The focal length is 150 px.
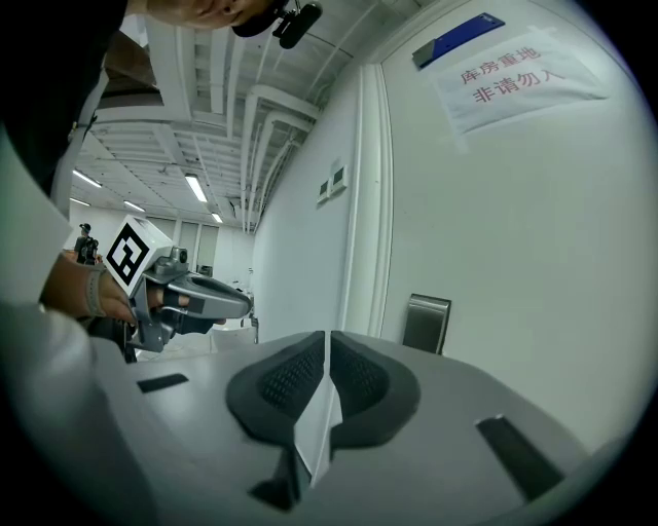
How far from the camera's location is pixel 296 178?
3.854 feet

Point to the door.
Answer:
(535, 235)

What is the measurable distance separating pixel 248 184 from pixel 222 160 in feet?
1.910

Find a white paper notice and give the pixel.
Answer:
(511, 75)

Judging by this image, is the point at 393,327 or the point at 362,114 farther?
the point at 362,114

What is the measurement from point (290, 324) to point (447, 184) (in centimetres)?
84.3

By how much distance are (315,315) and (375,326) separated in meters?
0.291

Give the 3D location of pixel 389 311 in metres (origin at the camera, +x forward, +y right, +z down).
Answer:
(0.294, 0.122, 0.111)

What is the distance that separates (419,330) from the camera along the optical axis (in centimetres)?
22.2

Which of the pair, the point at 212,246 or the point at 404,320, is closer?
the point at 404,320

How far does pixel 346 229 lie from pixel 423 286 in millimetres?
278

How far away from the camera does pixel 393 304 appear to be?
0.951 ft

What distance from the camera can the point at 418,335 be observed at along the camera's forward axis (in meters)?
0.221

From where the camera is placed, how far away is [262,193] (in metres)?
2.422

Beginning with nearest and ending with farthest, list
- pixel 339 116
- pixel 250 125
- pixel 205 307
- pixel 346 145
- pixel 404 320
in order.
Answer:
1. pixel 205 307
2. pixel 404 320
3. pixel 346 145
4. pixel 339 116
5. pixel 250 125

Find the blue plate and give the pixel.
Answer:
[459, 38]

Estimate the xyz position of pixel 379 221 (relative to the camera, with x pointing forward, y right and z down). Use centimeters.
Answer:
(34.5, 11.7, -8.3)

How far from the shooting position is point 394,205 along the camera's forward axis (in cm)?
32.2

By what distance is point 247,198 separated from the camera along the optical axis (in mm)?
2709

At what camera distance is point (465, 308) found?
17.6 centimetres
